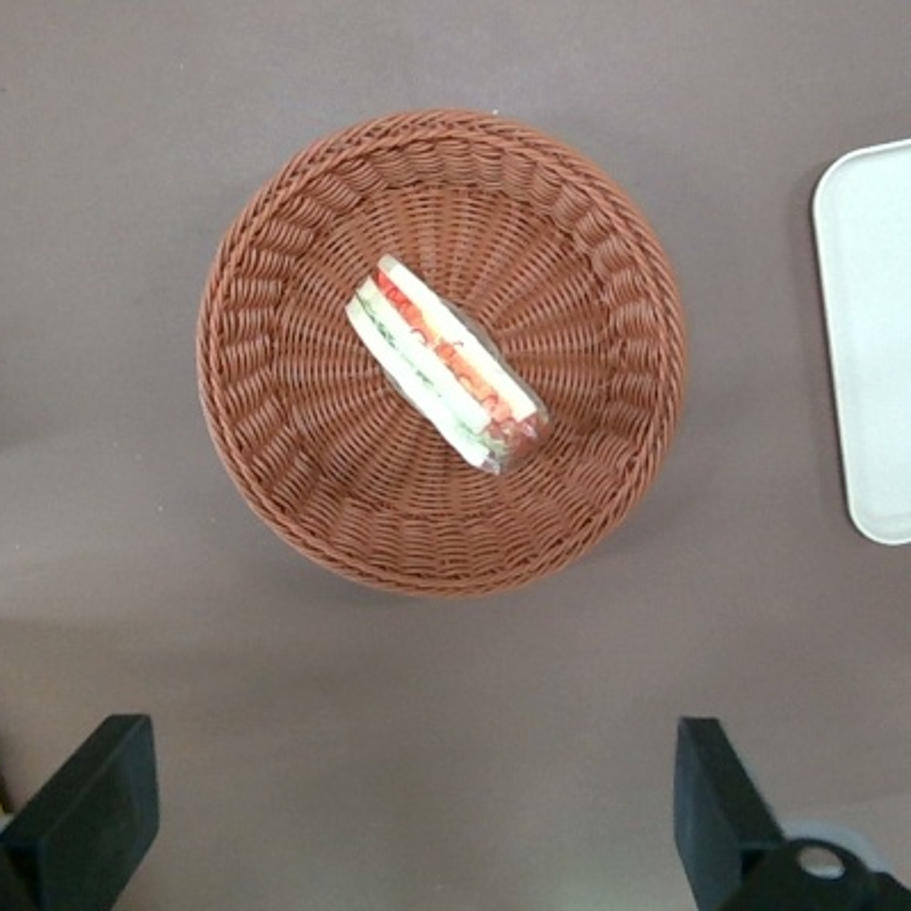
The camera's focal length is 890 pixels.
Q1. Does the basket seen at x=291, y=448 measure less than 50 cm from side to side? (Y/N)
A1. Y.

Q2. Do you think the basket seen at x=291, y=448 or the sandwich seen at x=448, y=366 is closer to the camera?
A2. The sandwich.

